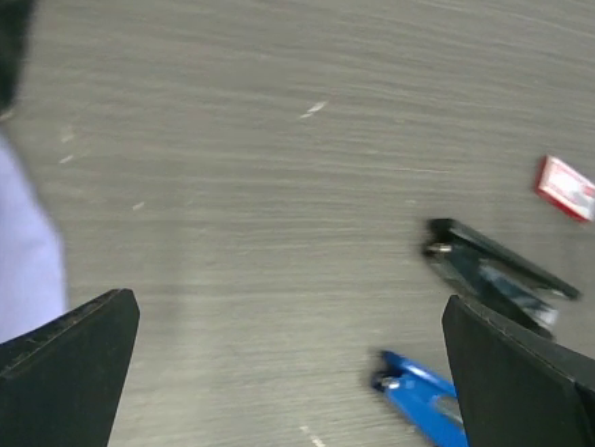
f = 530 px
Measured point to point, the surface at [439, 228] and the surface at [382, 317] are 0.09 metres apart.
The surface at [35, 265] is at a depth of 0.33 metres.
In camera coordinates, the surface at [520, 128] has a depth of 0.52 metres.
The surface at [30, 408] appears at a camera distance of 0.09 metres.
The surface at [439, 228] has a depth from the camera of 0.45 metres.
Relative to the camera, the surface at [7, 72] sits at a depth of 0.34 metres.
